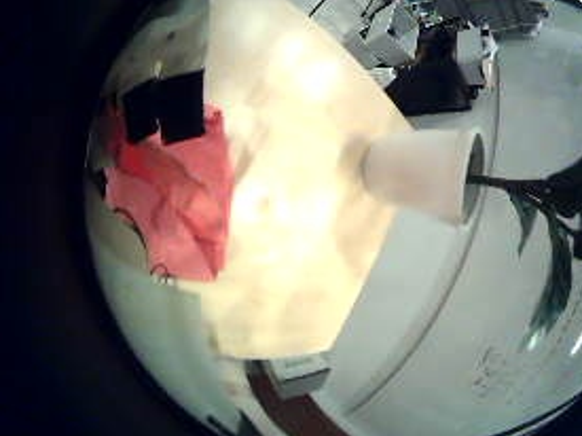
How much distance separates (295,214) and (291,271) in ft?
0.394

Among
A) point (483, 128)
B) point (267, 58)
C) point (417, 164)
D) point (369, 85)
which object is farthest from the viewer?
point (483, 128)

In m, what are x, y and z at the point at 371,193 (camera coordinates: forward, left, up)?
(0.303, -0.165, 0.049)

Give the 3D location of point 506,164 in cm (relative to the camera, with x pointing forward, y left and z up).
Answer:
(21.6, -92.8, 20.7)

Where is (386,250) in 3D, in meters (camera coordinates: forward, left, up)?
(0.794, -0.515, -0.210)

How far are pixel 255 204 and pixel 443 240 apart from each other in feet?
2.585

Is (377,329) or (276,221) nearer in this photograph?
(276,221)

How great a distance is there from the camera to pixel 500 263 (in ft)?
0.815

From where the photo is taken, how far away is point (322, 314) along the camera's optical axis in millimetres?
409

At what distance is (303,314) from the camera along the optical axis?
38.6cm

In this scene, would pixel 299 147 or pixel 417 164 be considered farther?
pixel 299 147

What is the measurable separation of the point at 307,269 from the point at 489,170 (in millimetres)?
908

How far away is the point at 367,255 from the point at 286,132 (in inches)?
13.61

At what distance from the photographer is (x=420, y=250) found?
2.010ft

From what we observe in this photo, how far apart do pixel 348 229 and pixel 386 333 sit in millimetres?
823

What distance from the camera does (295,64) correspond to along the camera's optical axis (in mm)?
200

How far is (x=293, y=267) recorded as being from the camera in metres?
0.332

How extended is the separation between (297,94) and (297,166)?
0.121 metres

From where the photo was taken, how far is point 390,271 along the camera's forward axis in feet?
2.459

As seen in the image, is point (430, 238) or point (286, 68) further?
point (430, 238)

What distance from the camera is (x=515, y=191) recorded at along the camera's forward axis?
5.9 cm

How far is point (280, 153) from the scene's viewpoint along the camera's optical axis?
253mm

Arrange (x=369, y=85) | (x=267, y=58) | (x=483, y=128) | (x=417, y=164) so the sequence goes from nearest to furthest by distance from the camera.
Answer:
(x=417, y=164) < (x=267, y=58) < (x=369, y=85) < (x=483, y=128)
